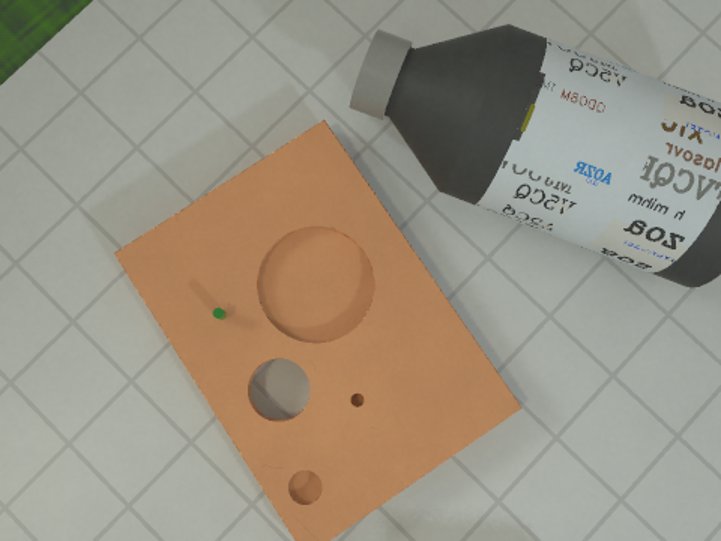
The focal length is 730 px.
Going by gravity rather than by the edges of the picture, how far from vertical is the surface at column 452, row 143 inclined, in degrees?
approx. 34°
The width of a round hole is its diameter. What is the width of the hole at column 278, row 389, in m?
approx. 0.023 metres
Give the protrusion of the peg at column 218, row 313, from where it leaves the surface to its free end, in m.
approx. 0.008 metres
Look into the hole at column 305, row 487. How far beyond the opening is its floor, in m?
approx. 0.004 metres
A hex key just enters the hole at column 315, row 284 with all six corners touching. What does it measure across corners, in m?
approx. 0.045 metres
